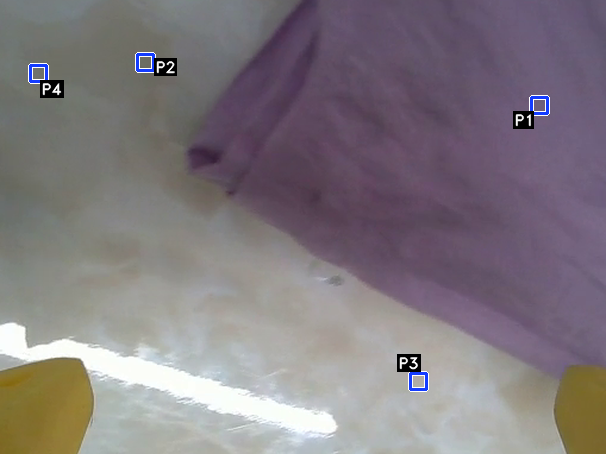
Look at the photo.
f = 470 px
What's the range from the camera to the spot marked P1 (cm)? 17.0 centimetres
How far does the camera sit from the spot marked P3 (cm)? 17.7 centimetres
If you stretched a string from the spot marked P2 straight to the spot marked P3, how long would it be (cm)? 14.4 centimetres
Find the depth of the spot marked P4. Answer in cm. 12.1 centimetres
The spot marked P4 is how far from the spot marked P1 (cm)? 16.4 centimetres
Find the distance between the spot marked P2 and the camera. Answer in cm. 12.8 centimetres
